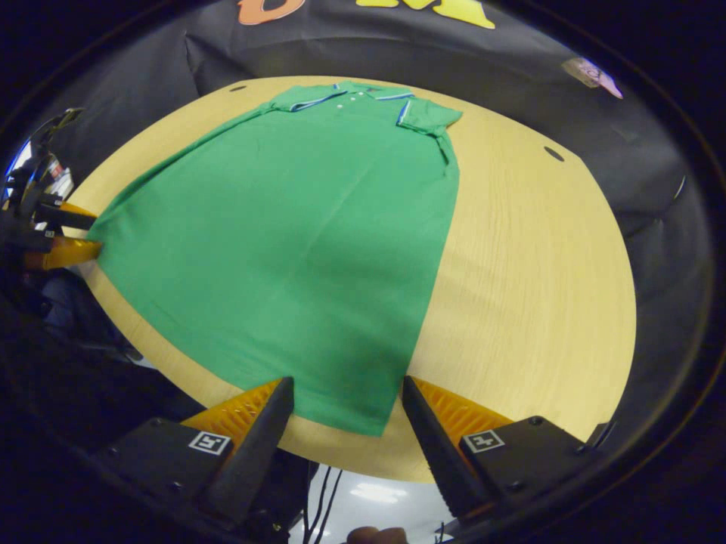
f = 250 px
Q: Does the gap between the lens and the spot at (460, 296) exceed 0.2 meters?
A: No.
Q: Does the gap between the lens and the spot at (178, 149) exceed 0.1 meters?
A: Yes.
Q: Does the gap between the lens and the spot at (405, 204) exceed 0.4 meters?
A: No.
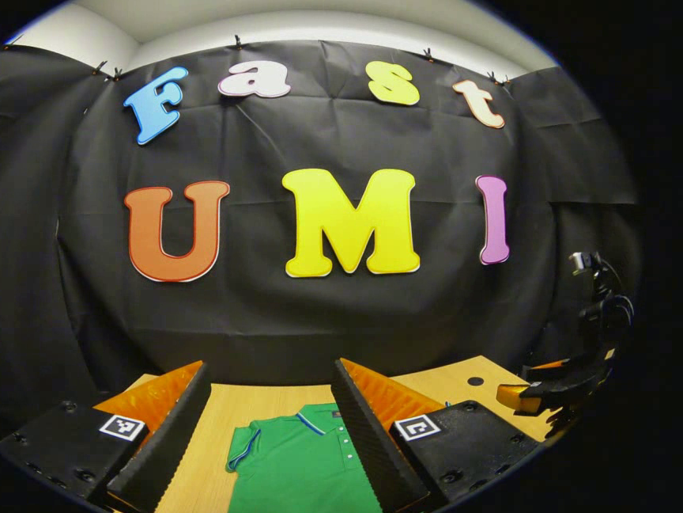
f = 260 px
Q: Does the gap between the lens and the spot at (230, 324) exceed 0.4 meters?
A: Yes.
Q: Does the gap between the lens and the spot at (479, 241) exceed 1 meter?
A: No.
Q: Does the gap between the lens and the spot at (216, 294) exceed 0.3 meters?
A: Yes.
